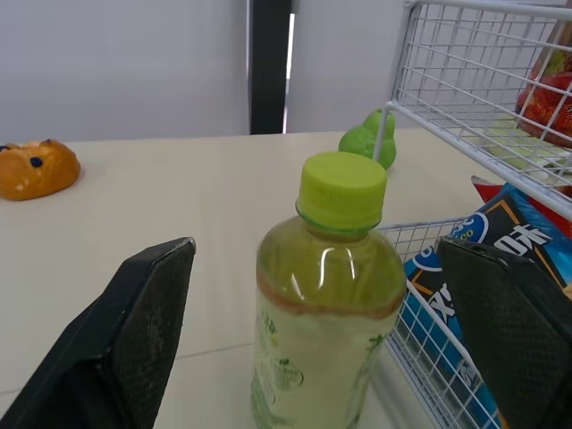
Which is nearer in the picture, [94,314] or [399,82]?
[94,314]

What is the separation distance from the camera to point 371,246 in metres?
0.131

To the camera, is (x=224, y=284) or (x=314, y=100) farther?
(x=314, y=100)

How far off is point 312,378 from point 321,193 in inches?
3.21

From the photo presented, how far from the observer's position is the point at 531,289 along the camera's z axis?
0.066m

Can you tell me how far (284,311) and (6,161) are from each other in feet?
1.263

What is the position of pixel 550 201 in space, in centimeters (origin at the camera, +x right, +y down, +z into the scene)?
(10.0, -0.6, 13.3)

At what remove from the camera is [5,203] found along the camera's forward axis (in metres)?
0.370

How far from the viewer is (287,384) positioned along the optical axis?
0.154 meters

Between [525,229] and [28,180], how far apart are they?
17.34 inches

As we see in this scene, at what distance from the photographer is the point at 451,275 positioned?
0.308ft

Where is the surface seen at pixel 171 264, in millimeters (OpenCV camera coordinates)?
(-27, 11, 81)

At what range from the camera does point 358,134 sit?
452 millimetres

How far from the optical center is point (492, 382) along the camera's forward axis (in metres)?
0.076

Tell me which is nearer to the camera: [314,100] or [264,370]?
[264,370]

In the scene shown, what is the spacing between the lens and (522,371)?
0.066 metres

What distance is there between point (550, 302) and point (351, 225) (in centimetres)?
6.4
